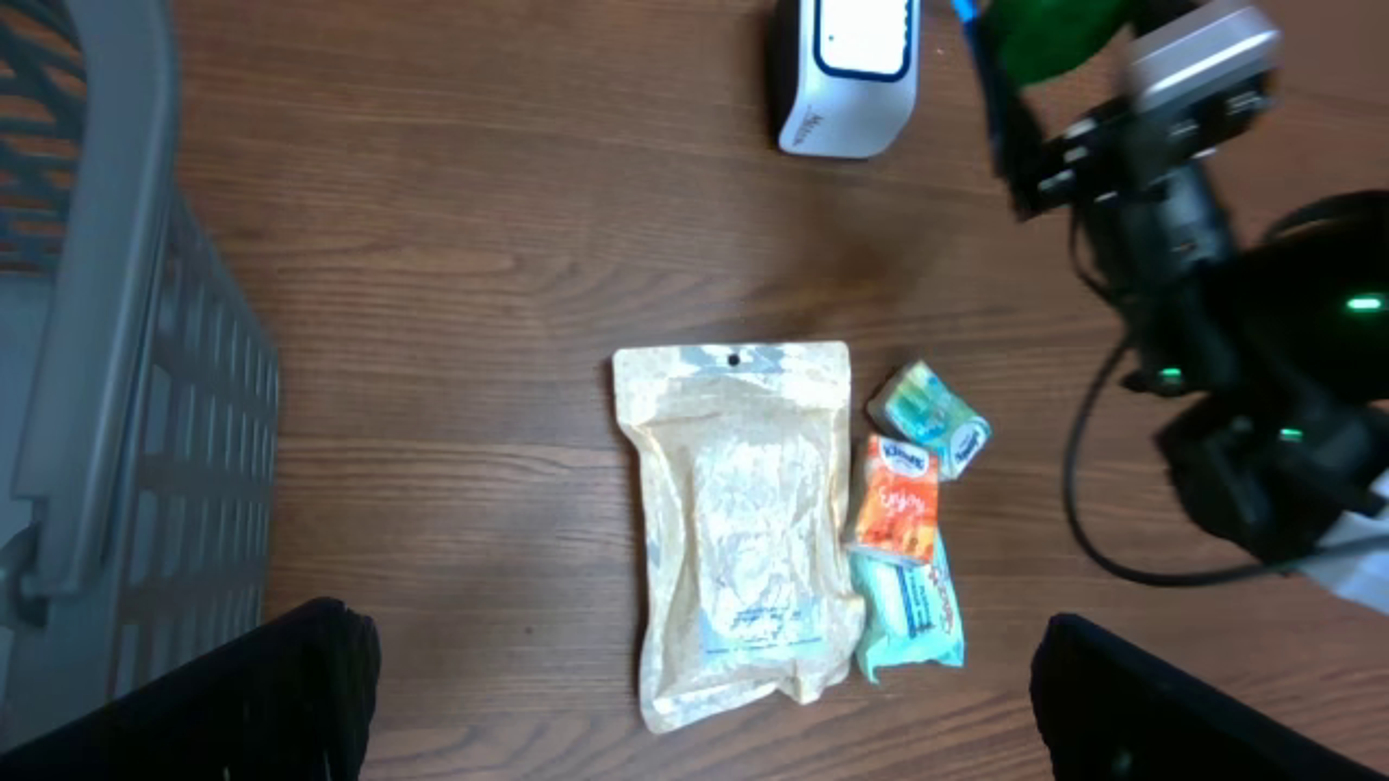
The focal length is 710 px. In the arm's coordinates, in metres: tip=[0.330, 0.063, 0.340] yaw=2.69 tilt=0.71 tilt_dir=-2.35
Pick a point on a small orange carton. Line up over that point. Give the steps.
Small orange carton: at (899, 484)
Going straight down, the gripper lands at: (536, 560)
Gap right in the image ≈ 0.219 m
Gap up in the image ≈ 0.050 m
Image right, in the arm's axes = (cos(yaw), sin(yaw)) = (cos(2.69), sin(2.69)) = (-0.900, 0.436)
Image up, in the arm's axes = (-sin(yaw), cos(yaw)) = (-0.436, -0.900)
Move = gap right · image right + gap up · image up = 0.219 · (-0.900, 0.436) + 0.050 · (-0.436, -0.900) = (-0.219, 0.050) m
New position = tip + move = (0.330, 0.063) + (-0.219, 0.050) = (0.111, 0.113) m
Length of the move = √((-0.219)² + 0.050²) = 0.225 m
Lined up before the move (within 0.02 m)? 0.225 ≥ 0.02, so no
